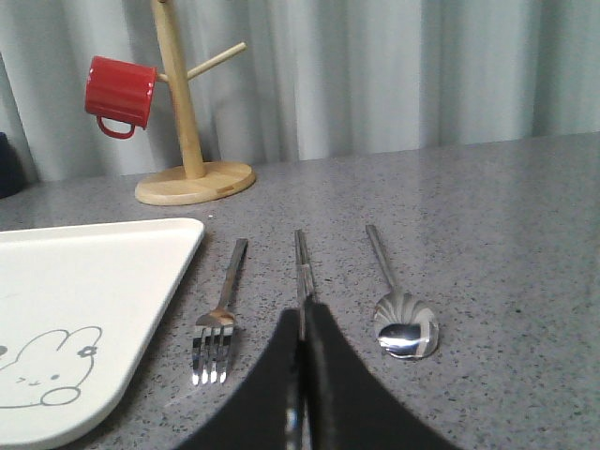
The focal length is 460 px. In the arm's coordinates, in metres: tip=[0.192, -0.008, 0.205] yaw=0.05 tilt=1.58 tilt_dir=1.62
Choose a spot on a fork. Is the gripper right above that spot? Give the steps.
Fork: at (222, 310)
Spot straight below the gripper: below the image
Gap right in the image ≈ -0.061 m
Gap up in the image ≈ 0.150 m
Image right, in the arm's axes = (cos(yaw), sin(yaw)) = (cos(0.05), sin(0.05)) = (0.999, 0.050)
Image up, in the arm's axes = (-sin(yaw), cos(yaw)) = (-0.050, 0.999)
Move = gap right × image right + gap up × image up = -0.061 × (0.999, 0.050) + 0.150 × (-0.050, 0.999) = (-0.068, 0.147) m
Target = tip + move = (0.192, -0.008) + (-0.068, 0.147) = (0.124, 0.139) m
Length of the move = √((-0.068)² + 0.147²) = 0.162 m
Lined up (within 0.02 m)? 0.162 ≥ 0.02, so no
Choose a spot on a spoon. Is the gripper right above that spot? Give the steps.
Spoon: at (399, 314)
Spot straight below the gripper: below the image
Gap right in the image ≈ 0.047 m
Gap up in the image ≈ 0.143 m
Image right, in the arm's axes = (cos(yaw), sin(yaw)) = (cos(0.05), sin(0.05)) = (0.999, 0.050)
Image up, in the arm's axes = (-sin(yaw), cos(yaw)) = (-0.050, 0.999)
Move = gap right × image right + gap up × image up = 0.047 × (0.999, 0.050) + 0.143 × (-0.050, 0.999) = (0.040, 0.145) m
Target = tip + move = (0.192, -0.008) + (0.040, 0.145) = (0.232, 0.137) m
Length of the move = √(0.040² + 0.145²) = 0.150 m
Lined up (within 0.02 m)? 0.150 ≥ 0.02, so no
